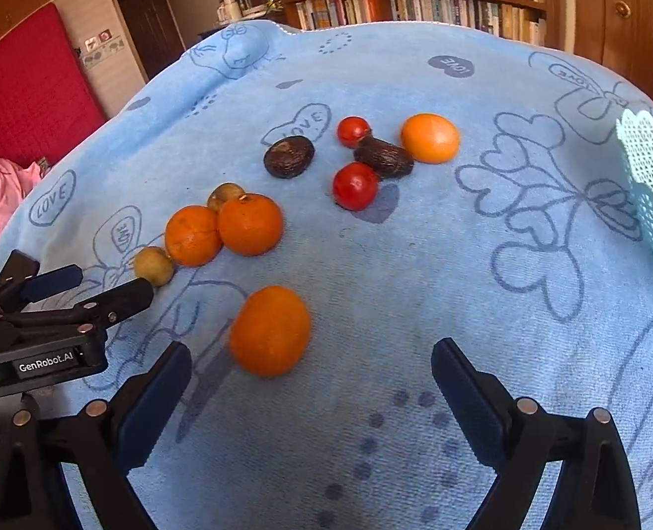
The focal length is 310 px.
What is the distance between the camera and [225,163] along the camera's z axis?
0.818 feet

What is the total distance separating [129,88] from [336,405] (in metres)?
3.799

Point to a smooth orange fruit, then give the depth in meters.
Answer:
(430, 138), 0.186 meters

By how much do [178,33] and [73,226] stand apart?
5279mm

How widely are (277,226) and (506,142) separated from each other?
7.66 inches

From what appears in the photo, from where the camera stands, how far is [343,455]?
0.350ft

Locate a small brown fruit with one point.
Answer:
(225, 194)

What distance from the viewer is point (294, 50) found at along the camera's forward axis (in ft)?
1.386

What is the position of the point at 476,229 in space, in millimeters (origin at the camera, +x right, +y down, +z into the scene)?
(88, -20, 163)

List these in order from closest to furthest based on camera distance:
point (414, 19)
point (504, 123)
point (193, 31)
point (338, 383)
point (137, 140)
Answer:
point (338, 383) → point (504, 123) → point (137, 140) → point (414, 19) → point (193, 31)

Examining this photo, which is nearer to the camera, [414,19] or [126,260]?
[126,260]

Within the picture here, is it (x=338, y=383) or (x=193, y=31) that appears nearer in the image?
(x=338, y=383)

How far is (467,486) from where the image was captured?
8.9 centimetres

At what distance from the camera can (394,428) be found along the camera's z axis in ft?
0.365

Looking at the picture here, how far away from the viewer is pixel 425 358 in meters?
0.128

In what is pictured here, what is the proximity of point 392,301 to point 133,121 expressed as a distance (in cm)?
36.0

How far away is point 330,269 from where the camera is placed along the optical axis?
0.544 ft

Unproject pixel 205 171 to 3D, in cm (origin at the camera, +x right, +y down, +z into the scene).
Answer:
(-10.7, -8.4, 24.9)

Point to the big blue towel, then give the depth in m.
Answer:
(414,276), 0.154 m

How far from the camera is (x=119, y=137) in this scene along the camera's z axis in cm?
28.0
